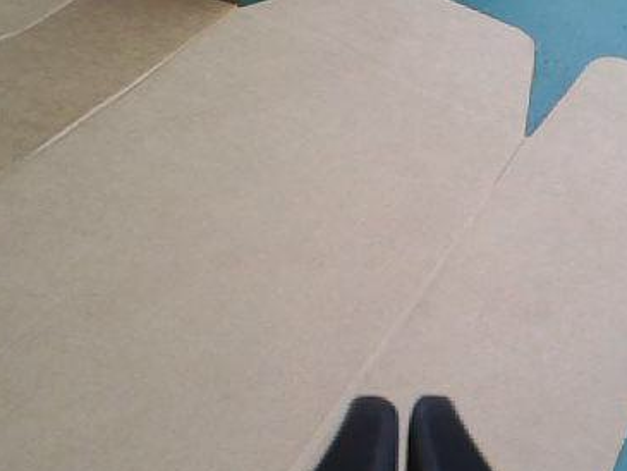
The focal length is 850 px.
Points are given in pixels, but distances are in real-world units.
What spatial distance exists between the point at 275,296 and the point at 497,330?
0.310 ft

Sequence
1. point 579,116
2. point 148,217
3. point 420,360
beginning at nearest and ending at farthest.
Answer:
point 420,360
point 148,217
point 579,116

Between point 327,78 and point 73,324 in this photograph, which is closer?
point 73,324

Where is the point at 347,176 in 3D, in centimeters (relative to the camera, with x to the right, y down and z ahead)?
(1.7, -2.9, 41.4)

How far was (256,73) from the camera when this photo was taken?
468 millimetres

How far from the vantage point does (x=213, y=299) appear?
0.357 m

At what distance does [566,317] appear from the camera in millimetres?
358

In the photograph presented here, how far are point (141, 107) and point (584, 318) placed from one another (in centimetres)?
24.3

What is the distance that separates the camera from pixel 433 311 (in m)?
0.357

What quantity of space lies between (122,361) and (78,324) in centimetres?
2.6

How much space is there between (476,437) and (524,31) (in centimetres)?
28.8

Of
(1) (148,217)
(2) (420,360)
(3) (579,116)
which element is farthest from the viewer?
(3) (579,116)

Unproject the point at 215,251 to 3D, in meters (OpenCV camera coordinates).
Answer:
(-0.042, 0.007, 0.376)

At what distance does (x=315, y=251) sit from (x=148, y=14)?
0.205 m

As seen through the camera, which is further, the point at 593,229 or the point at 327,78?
the point at 327,78

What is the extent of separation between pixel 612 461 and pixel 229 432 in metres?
0.143

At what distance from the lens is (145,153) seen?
0.418m

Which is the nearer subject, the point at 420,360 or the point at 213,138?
the point at 420,360

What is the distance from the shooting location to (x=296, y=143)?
16.88 inches

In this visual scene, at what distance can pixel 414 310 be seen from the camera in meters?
0.358

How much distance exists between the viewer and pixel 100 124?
432 millimetres

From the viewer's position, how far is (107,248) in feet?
1.231

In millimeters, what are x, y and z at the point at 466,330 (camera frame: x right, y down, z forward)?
(64, 40, 351)
